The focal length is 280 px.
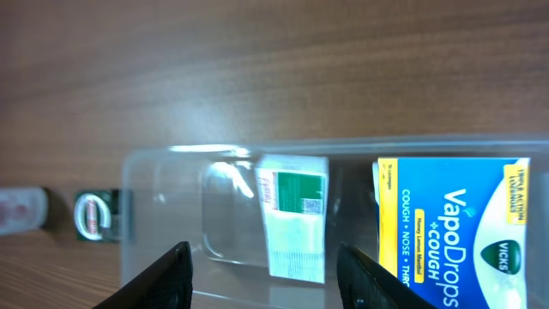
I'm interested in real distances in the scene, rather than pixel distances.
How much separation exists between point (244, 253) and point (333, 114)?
172 mm

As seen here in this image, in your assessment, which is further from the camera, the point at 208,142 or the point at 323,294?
the point at 208,142

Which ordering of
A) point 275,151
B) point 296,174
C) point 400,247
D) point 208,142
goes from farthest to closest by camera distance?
point 208,142, point 275,151, point 296,174, point 400,247

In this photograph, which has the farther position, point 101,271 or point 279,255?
point 101,271

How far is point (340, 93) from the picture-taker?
272 millimetres

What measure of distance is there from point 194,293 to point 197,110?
0.686ft

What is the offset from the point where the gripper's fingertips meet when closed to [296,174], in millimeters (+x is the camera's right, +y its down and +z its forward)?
(19, -19, 116)

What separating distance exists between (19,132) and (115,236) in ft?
0.835

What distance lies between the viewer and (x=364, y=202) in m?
0.260

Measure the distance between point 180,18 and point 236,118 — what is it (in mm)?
148

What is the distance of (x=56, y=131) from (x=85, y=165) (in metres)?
0.077

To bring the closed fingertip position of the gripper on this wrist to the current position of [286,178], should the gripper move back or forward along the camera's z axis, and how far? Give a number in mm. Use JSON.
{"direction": "forward", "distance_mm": 119}

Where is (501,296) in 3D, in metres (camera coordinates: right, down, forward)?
(0.132, 0.082, 0.159)

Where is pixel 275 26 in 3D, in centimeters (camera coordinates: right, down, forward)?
(0.4, -13.6, 29.7)

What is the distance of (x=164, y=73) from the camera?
34.0 centimetres

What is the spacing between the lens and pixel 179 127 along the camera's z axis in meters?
0.329

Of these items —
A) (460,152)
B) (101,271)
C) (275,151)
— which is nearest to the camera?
(460,152)

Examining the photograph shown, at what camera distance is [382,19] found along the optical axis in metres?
0.263

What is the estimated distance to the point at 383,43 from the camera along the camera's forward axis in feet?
0.858

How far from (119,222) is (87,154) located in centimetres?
11.1

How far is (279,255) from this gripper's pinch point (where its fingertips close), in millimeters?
156

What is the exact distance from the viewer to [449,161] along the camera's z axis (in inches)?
6.70

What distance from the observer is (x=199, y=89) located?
1.060 ft

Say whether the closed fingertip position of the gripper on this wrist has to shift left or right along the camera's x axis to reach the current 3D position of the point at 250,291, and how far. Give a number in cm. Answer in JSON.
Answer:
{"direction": "left", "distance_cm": 2.2}

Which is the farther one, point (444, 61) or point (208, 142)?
point (208, 142)

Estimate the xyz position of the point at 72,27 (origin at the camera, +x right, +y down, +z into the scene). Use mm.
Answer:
(-288, -182, 397)

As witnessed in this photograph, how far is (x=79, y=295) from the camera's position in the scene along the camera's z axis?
369mm
